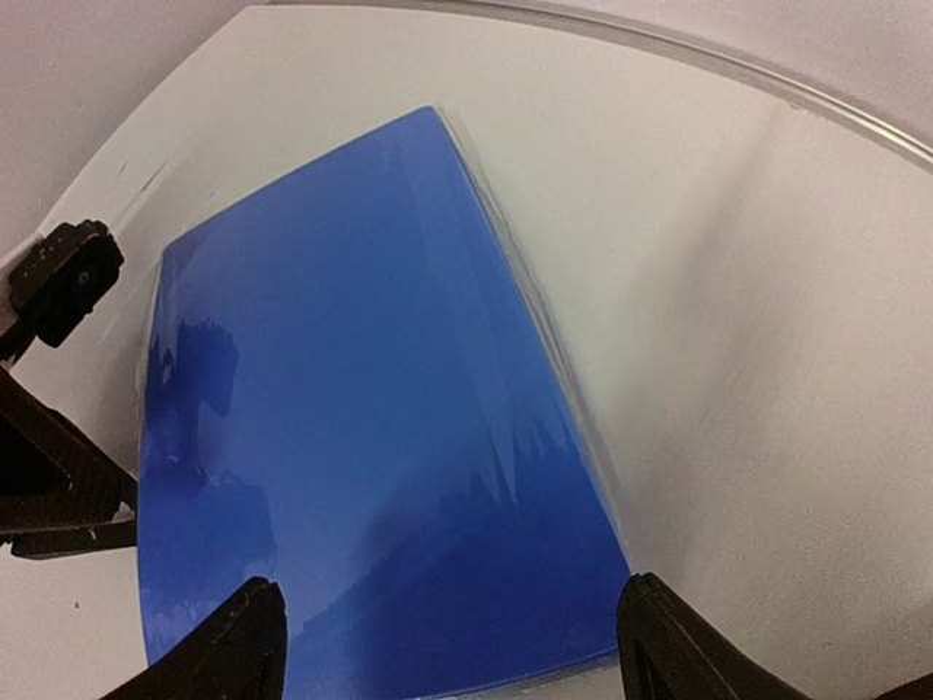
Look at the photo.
the blue sheet at pixel (x=360, y=438) left or right of hand = Left
the blue sheet at pixel (x=360, y=438) depth from viewpoint = 15 cm
